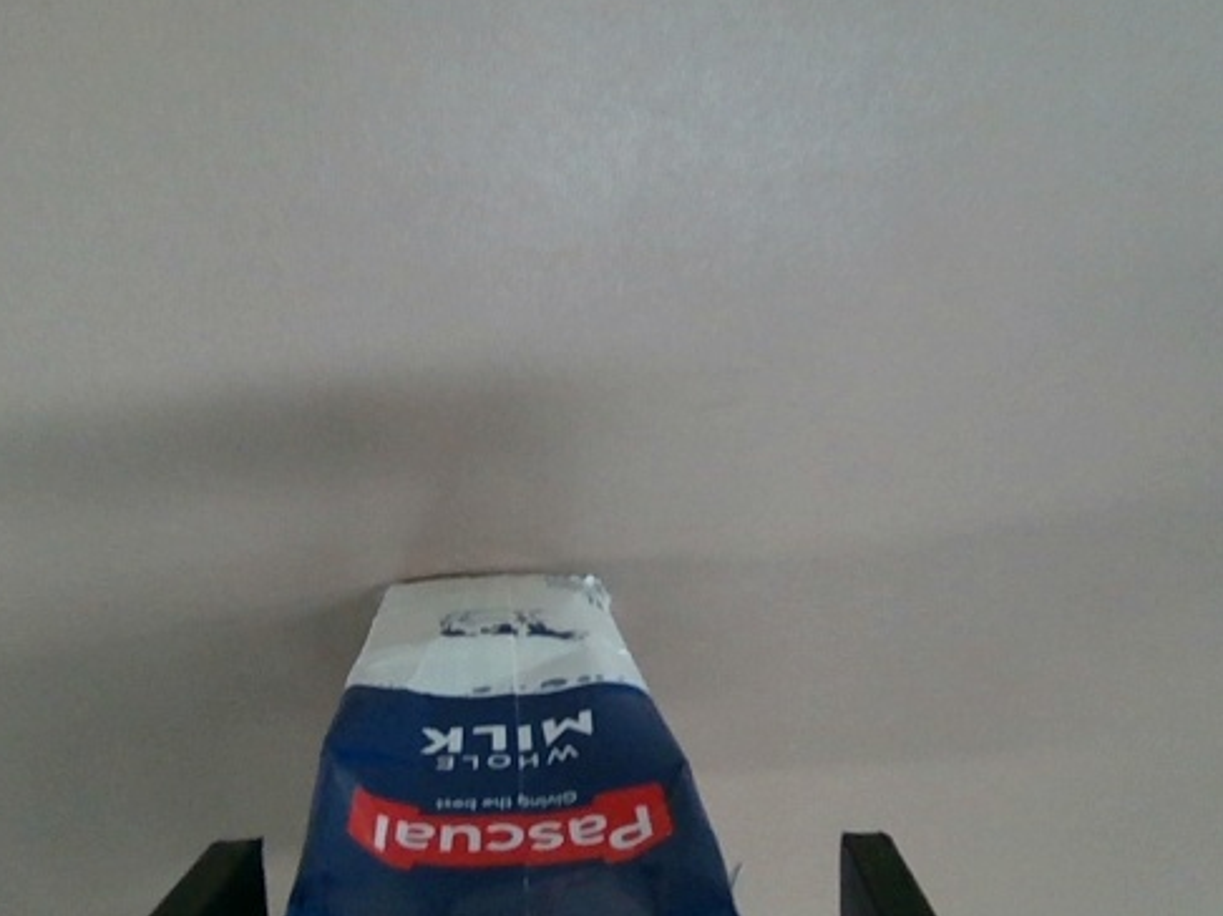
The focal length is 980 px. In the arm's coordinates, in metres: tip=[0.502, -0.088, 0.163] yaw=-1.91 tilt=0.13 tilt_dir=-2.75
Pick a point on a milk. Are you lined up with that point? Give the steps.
Milk: pixel (512, 884)
Where the gripper would land: (553, 851)
Gap right in the image ~ -0.007 m
Gap up in the image ~ 0.004 m
Image right, in the arm's axes = (cos(yaw), sin(yaw)) = (cos(-1.91), sin(-1.91)) = (-0.333, -0.943)
Image up, in the arm's axes = (-sin(yaw), cos(yaw)) = (0.943, -0.333)
Move = gap right * image right + gap up * image up = -0.007 * (-0.333, -0.943) + 0.004 * (0.943, -0.333) = (0.006, 0.005) m
Goal = tip + move = (0.502, -0.088) + (0.006, 0.005) = (0.508, -0.083) m
Distance to move = sqrt(0.006**2 + 0.005**2) = 0.008 m
Lined up (within 0.02 m)? 0.008 < 0.02, so yes
